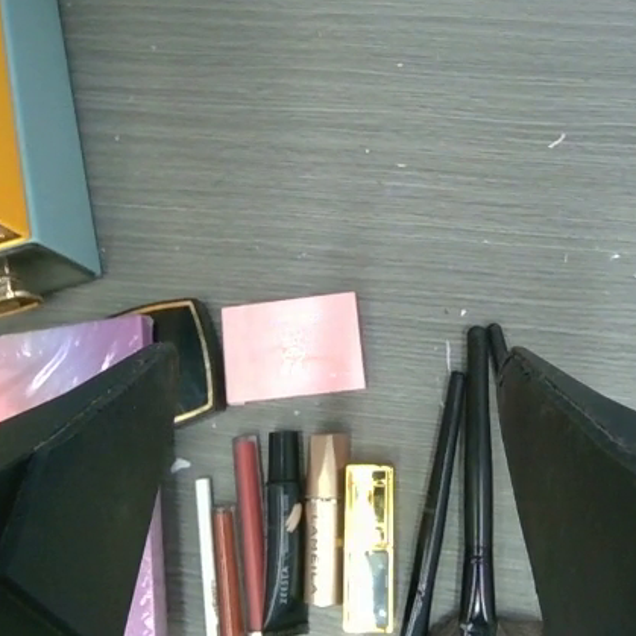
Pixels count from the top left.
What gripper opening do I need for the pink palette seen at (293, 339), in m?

0.049 metres

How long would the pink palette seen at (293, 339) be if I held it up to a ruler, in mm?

It comes to about 71 millimetres.

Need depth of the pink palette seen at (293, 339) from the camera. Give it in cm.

The pink palette seen at (293, 339) sits about 34.5 centimetres away.

